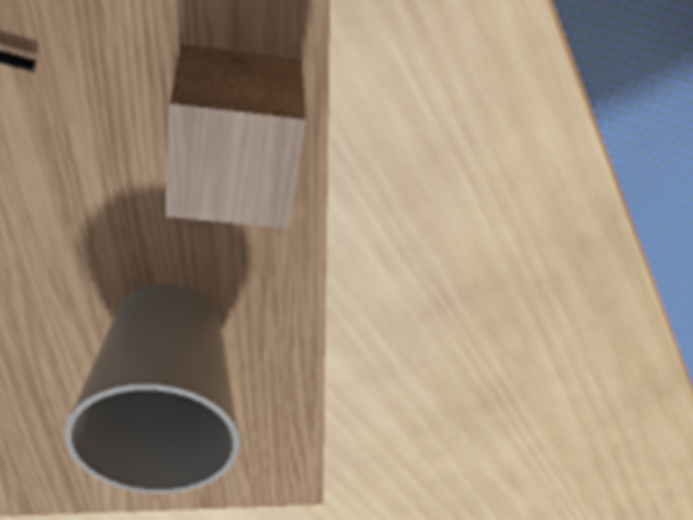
| Distance (the cup seen at x=158, y=423, the cube seen at x=234, y=137) (inches) | 7 |
| distance the spot at pixel x=240, y=260 to the spot at pixel x=130, y=240 (inches) | 2 |
| distance from camera to the cup seen at x=158, y=423 (inches) | 17 |
| closest between the cube seen at x=234, y=137 and the spot at pixel x=240, y=260 | cube seen at x=234, y=137 |
